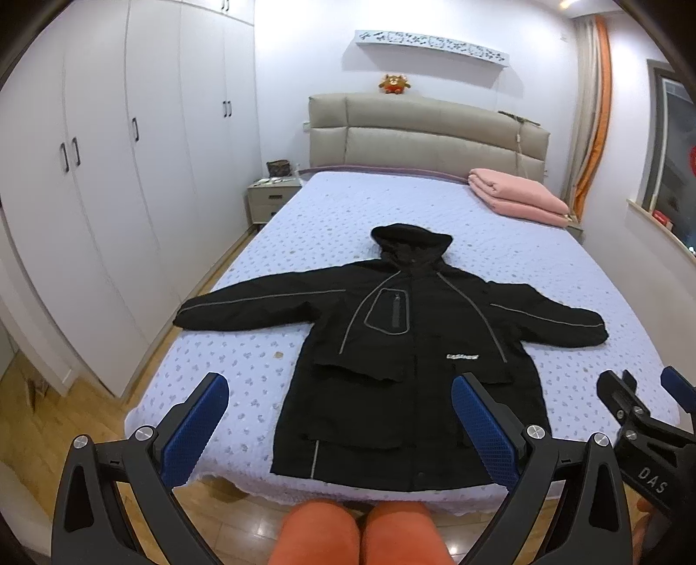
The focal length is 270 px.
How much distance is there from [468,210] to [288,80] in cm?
177.3

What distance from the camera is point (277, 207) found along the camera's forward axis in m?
2.02

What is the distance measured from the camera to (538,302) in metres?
0.63

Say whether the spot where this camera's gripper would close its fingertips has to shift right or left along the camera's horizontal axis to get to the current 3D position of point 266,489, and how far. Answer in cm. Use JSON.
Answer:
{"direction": "left", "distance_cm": 14.4}

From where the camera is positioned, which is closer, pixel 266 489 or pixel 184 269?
pixel 266 489

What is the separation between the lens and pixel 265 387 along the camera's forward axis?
0.53 meters

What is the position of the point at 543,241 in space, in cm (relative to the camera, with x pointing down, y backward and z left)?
(-28.2, -108.6, -101.3)

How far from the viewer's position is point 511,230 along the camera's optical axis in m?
1.14

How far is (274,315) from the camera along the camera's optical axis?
0.62m

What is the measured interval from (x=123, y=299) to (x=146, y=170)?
660 millimetres

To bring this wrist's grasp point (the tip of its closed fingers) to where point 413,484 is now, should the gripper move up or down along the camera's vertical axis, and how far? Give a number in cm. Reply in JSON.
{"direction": "down", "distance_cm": 23.7}

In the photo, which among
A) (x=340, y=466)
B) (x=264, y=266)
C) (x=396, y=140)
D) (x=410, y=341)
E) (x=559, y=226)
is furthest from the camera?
(x=396, y=140)

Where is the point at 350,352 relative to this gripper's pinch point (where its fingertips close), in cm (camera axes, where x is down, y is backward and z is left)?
(6.9, -36.6, -1.1)

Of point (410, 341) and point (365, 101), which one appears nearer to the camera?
point (410, 341)

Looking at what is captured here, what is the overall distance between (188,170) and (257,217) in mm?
833

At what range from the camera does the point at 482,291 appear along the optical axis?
0.67 m

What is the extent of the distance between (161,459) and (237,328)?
0.61m

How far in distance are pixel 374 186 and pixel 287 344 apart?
127.4cm

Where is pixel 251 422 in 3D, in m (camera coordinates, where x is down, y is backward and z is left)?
(0.247, -0.464, 0.182)

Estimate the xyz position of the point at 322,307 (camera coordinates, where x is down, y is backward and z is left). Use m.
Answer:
(0.024, -0.597, 0.050)

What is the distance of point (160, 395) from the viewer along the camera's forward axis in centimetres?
47.5

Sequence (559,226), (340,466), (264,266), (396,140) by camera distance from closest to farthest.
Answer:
(340,466)
(264,266)
(559,226)
(396,140)

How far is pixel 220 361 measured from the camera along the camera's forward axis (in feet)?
1.85

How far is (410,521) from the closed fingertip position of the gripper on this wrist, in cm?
33.9

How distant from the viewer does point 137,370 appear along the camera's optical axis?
1093 mm

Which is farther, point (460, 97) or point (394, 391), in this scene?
point (460, 97)

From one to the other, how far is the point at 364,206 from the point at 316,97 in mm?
1109
